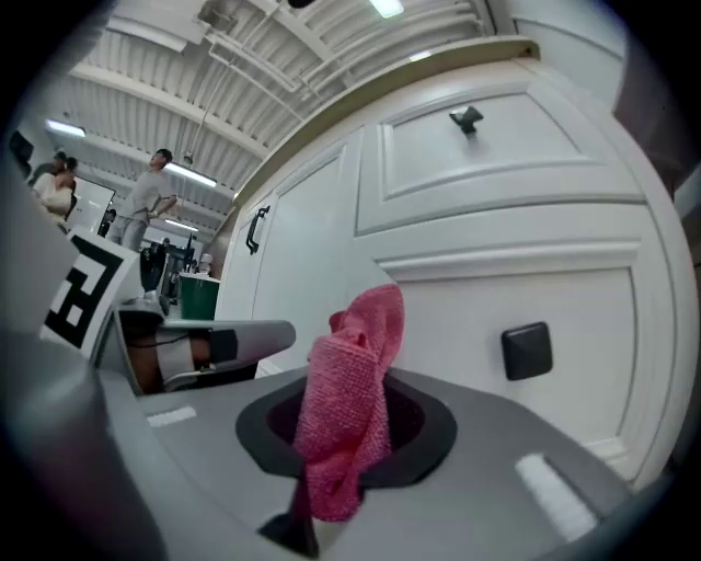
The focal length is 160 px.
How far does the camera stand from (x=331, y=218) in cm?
20.3

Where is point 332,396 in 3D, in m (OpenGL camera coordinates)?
(-0.009, -0.052, -0.066)

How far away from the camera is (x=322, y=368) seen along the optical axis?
7.2 cm

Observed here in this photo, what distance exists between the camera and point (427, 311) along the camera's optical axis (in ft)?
0.373

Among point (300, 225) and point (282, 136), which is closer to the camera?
point (300, 225)

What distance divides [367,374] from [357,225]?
0.142 meters

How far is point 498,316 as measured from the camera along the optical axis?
0.084 meters

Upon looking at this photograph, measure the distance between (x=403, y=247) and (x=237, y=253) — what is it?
0.529 m

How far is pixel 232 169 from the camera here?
2.313 metres

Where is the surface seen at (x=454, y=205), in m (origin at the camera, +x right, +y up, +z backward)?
(0.080, 0.060, -0.111)

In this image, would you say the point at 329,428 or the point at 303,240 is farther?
the point at 303,240

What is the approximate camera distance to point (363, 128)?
0.691 feet

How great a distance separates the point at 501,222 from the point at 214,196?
465.2 centimetres

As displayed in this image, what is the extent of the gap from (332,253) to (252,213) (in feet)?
1.441

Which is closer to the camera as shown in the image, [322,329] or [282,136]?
[322,329]

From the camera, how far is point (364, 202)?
170 millimetres

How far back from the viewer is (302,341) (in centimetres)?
18.8

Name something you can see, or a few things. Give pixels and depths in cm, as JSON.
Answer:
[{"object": "cloth", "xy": [351, 407], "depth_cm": 6.5}]
